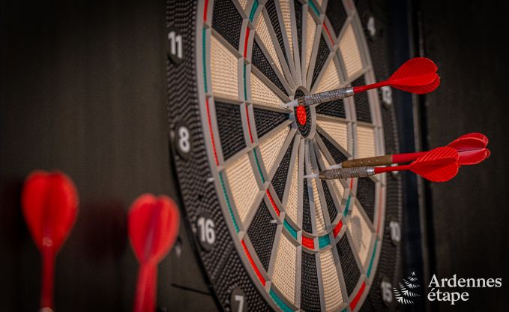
What's the distance from my viewpoint to the black dartboard segment seen at (262,234)?
A) 12.4 cm B) 22.8 cm C) 76.9 cm D) 41.9 cm
C)
between point (8,233) and the red dartboard segment seen at (253,264) which is further from camera
A) point (8,233) B) the red dartboard segment seen at (253,264)
B)
Distance of the metal dart shaft seen at (325,97) from the lens?
A) 564.6 cm B) 297.4 cm C) 156.6 cm D) 82.5 cm
D)
120 cm — is point (291,22) closer than that to the camera?
A) No B) Yes
B)
Depth to point (159,89), please.
A) 70.1 cm B) 116.8 cm
A)
Depth reading at point (161,46)?
A) 70.7 cm B) 115.1 cm C) 305.4 cm D) 187.5 cm
A)
Report the point-to-point distance between the metal dart shaft seen at (325,97) and the red dartboard segment seen at (253,264).
A) 9.8 cm B) 28.7 cm C) 16.8 cm D) 49.1 cm
C)
